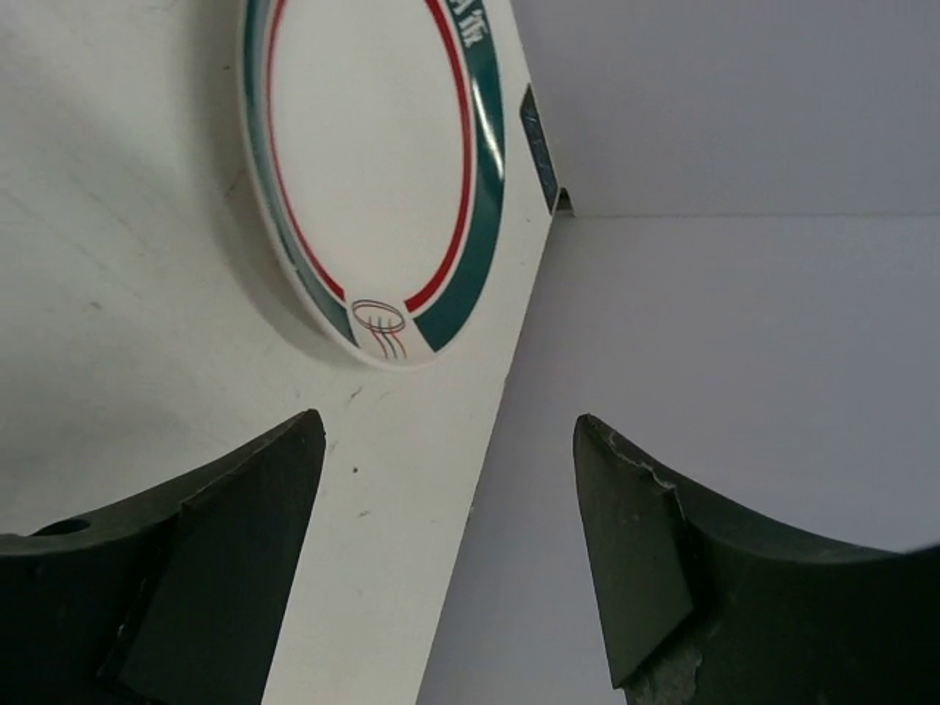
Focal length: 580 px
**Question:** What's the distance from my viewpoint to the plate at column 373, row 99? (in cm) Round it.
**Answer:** 25

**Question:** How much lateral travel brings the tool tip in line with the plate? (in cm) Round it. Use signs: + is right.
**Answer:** -4

